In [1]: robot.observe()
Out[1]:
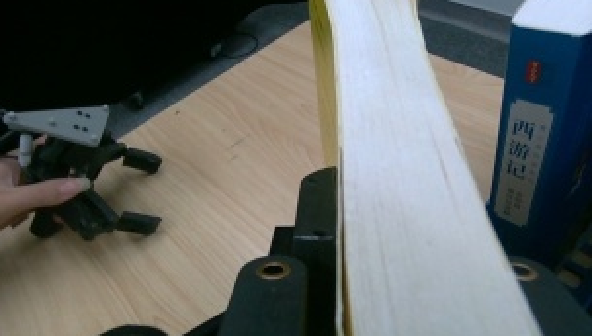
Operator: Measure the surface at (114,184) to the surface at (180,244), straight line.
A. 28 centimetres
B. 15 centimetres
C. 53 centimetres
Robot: B. 15 centimetres
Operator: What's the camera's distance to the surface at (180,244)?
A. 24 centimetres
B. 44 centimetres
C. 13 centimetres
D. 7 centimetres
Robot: B. 44 centimetres
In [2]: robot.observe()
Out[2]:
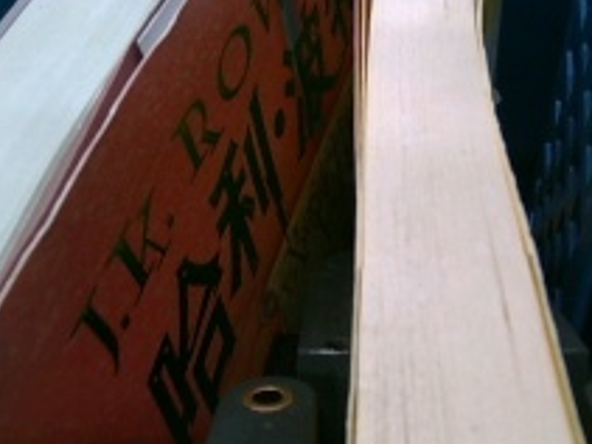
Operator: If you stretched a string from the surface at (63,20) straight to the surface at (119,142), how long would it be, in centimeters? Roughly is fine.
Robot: 2 centimetres
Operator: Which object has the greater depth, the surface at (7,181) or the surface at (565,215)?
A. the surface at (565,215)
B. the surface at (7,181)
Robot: A. the surface at (565,215)
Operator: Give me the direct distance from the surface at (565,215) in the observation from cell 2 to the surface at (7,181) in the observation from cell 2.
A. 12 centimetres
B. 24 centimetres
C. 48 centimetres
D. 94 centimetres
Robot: A. 12 centimetres
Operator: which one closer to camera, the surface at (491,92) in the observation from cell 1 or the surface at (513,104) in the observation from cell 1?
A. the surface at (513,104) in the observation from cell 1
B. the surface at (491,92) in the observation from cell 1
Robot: A. the surface at (513,104) in the observation from cell 1
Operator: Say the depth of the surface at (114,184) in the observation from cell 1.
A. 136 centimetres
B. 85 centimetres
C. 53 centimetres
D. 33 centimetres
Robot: C. 53 centimetres
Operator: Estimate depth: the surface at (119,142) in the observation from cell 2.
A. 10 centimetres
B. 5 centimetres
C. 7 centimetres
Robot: C. 7 centimetres
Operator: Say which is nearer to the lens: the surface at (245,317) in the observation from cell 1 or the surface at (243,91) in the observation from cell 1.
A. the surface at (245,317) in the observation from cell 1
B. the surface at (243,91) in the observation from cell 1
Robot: A. the surface at (245,317) in the observation from cell 1
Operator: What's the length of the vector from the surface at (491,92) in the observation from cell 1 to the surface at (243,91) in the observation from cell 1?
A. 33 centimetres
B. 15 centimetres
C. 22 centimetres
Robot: A. 33 centimetres
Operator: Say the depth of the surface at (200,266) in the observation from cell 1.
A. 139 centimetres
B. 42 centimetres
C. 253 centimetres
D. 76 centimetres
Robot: B. 42 centimetres
